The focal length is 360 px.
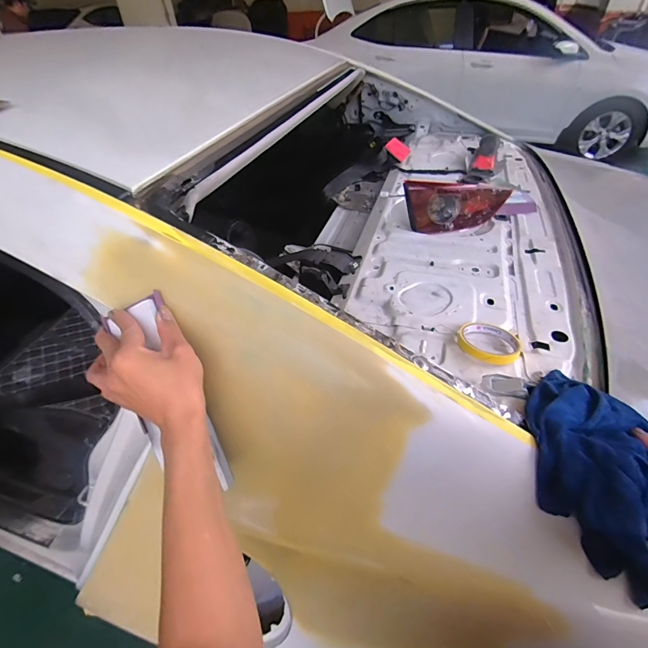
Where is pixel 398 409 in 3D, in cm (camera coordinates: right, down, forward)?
(8.4, 9.7, 40.3)

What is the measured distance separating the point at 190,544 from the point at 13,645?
1466 mm

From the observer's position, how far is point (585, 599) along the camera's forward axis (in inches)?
15.19

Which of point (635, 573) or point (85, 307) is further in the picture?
point (85, 307)

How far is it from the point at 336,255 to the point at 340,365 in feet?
1.292

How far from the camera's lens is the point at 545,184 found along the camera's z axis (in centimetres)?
91.7

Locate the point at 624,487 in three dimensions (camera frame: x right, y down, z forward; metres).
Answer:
(0.293, 0.159, 0.349)

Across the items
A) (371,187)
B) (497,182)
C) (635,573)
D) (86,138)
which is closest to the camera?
(635,573)

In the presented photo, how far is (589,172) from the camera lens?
973 mm

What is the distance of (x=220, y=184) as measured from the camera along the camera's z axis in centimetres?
50.2

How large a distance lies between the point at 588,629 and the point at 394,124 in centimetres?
136.8

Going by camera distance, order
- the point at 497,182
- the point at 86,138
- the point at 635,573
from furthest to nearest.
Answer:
the point at 497,182 → the point at 86,138 → the point at 635,573

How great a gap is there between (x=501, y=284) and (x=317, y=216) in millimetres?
1072

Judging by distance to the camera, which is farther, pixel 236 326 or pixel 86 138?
pixel 86 138

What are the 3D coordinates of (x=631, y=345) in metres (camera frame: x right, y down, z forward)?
(0.451, 0.032, 0.526)

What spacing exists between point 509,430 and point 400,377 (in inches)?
5.39

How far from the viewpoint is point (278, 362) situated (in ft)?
1.364

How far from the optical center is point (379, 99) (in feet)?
3.986

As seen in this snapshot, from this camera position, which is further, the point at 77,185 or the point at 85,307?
the point at 85,307

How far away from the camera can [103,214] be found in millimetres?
413

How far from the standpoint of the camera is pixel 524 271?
67.7cm

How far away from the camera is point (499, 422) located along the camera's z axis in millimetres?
405

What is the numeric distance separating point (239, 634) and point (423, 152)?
122.5 centimetres
